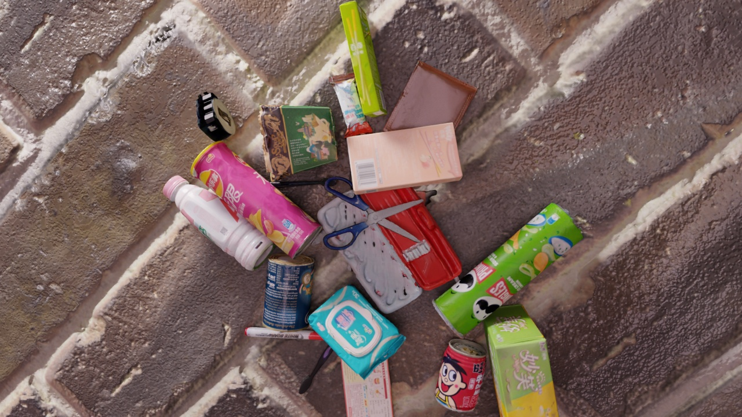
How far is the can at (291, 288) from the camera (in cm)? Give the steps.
Opposite edges: (288, 255), (281, 330)
Physical size across the view ~ 12.0 cm
Size in the image = sqrt((288 - 281)**2 + (330 - 255)**2) = 75 px
Focal length ~ 530 px
Depth = focal length * physical size / size in the image = 530 * 12.0 / 75 = 84.8 cm
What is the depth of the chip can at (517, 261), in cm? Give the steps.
Opposite edges: (444, 321), (571, 216)
Physical size across the view ~ 24.4 cm
Size in the image = sqrt((571 - 444)**2 + (321 - 216)**2) = 165 px
Depth = focal length * physical size / size in the image = 530 * 24.4 / 165 = 78.4 cm
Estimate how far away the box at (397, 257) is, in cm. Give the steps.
Opposite edges: (335, 199), (396, 310)
Physical size across the view ~ 19.7 cm
Size in the image = sqrt((396 - 335)**2 + (310 - 199)**2) = 127 px
Depth = focal length * physical size / size in the image = 530 * 19.7 / 127 = 82.2 cm
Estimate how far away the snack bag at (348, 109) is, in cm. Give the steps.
Opposite edges: (342, 74), (359, 135)
Physical size across the view ~ 9.7 cm
Size in the image = sqrt((359 - 342)**2 + (135 - 74)**2) = 63 px
Depth = focal length * physical size / size in the image = 530 * 9.7 / 63 = 81.6 cm
